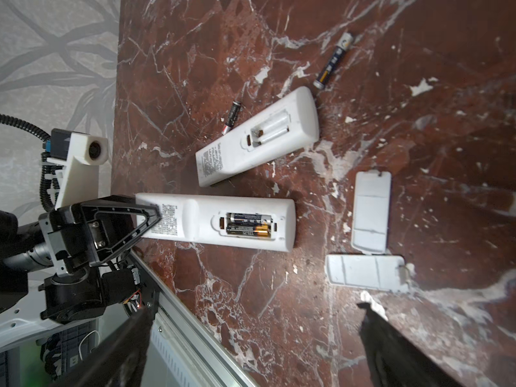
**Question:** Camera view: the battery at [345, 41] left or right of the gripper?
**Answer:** Right

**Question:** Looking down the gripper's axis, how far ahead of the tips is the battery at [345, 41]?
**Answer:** 15.4 cm

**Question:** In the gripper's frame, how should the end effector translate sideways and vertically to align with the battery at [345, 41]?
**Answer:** Right by 8.0 cm; up by 11.3 cm

